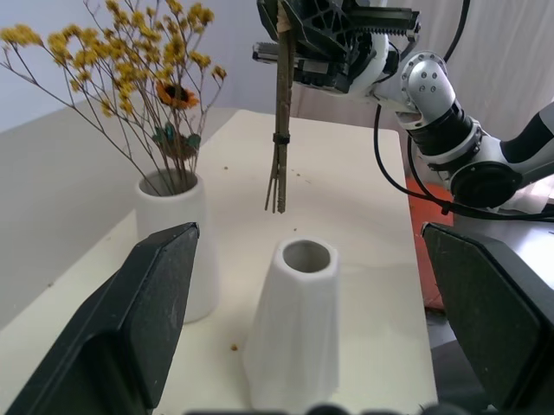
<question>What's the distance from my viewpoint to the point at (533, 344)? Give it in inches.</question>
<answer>Roughly 2.4 in</answer>
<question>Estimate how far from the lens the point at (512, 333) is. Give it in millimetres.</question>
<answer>Roughly 65 mm</answer>
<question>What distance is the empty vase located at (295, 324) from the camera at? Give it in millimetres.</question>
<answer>Roughly 217 mm</answer>
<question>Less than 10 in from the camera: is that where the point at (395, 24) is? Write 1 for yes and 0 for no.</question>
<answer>1</answer>
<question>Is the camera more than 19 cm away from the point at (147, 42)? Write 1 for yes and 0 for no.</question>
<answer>1</answer>
